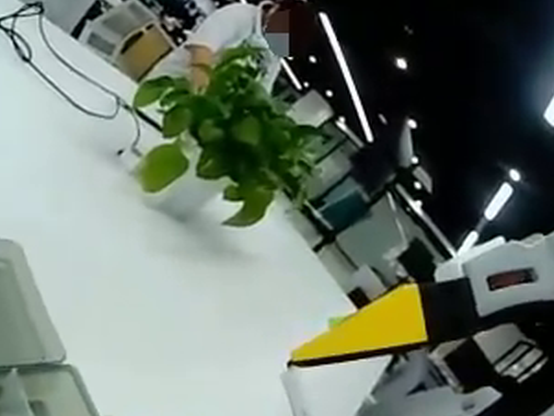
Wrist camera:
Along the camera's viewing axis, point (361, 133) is 5.80m out.
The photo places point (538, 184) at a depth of 3.51m.
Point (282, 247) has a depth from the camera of 1.33m.
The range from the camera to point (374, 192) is 2.08m.
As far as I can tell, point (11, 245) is 0.26m from the camera.
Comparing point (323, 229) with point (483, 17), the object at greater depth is point (483, 17).
